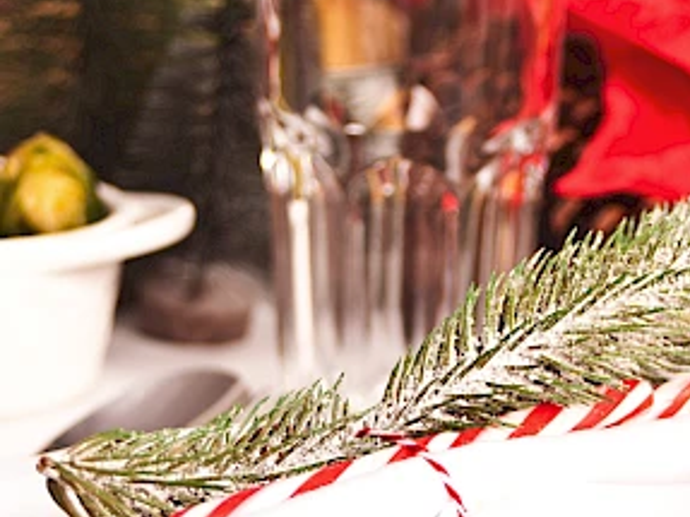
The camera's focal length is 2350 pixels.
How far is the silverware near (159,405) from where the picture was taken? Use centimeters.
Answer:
57.3 centimeters
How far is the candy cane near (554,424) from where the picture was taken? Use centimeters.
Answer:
46.5 centimeters
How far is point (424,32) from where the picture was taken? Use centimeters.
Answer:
59.0 centimeters
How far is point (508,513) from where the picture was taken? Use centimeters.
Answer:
42.9 centimeters
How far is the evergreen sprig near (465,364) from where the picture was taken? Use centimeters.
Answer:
46.1 centimeters
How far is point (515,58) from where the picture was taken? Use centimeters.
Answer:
60.9 centimeters
